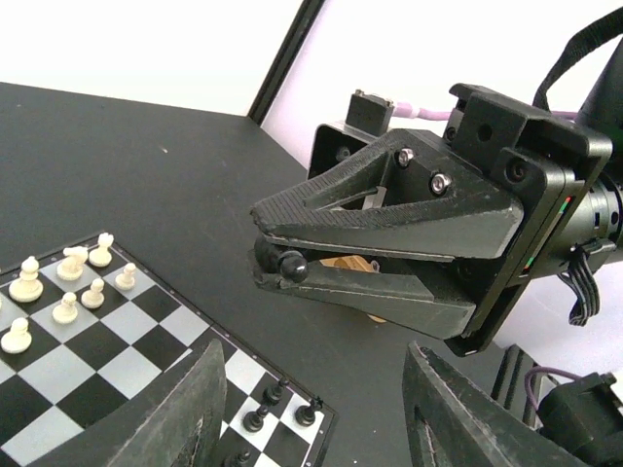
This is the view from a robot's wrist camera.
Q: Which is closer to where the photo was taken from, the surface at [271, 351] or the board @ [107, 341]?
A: the board @ [107, 341]
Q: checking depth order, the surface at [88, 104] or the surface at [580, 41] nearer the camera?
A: the surface at [580, 41]
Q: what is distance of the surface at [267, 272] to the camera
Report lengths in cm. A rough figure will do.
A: 12 cm
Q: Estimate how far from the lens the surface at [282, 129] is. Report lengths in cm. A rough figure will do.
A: 88 cm
